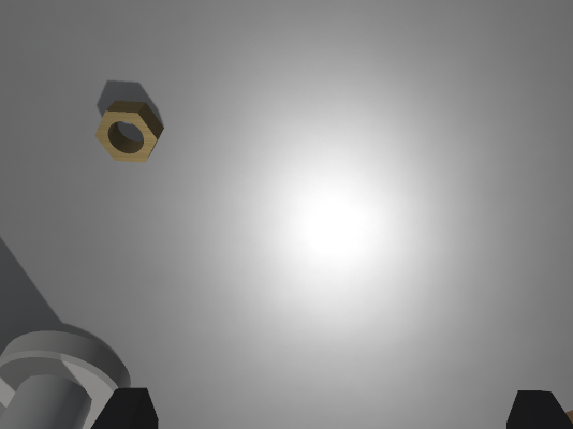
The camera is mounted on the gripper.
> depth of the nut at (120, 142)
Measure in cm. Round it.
approx. 25 cm
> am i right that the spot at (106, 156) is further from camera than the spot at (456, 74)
yes
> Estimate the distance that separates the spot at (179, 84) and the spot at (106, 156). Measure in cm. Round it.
approx. 6 cm
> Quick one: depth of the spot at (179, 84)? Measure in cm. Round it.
approx. 24 cm
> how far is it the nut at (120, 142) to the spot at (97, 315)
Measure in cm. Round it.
approx. 14 cm
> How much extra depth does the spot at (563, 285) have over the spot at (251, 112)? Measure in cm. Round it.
approx. 5 cm
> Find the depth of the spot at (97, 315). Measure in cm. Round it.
approx. 33 cm
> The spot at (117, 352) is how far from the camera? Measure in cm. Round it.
approx. 35 cm
